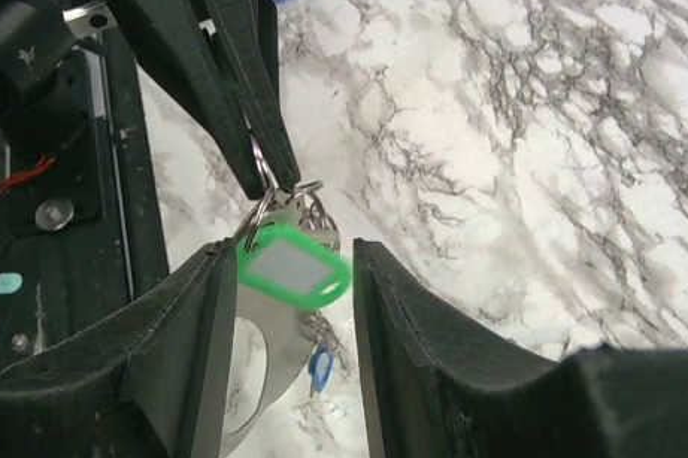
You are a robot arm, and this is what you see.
**How far does the green key tag lie from the point of view of this shot (cm)?**
17 cm.

